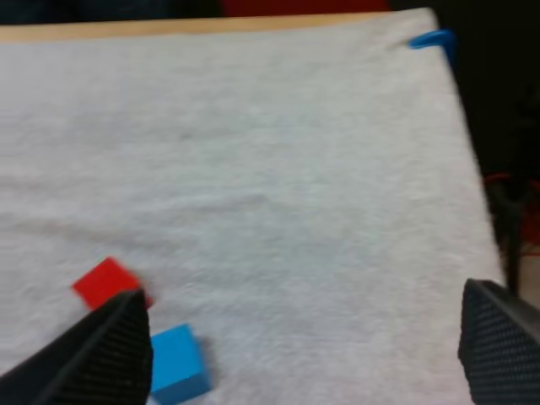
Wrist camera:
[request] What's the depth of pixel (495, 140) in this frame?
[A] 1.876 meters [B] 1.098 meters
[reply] [B] 1.098 meters
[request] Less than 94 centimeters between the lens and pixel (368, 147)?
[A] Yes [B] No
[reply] [A] Yes
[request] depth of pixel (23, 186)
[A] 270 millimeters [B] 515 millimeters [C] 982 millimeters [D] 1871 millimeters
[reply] [B] 515 millimeters
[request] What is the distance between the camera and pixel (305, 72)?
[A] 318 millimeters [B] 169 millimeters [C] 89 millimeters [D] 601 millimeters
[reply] [D] 601 millimeters
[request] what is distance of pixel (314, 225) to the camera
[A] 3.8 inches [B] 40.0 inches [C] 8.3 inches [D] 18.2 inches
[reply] [D] 18.2 inches
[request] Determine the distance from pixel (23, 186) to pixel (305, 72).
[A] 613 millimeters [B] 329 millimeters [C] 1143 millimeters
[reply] [B] 329 millimeters
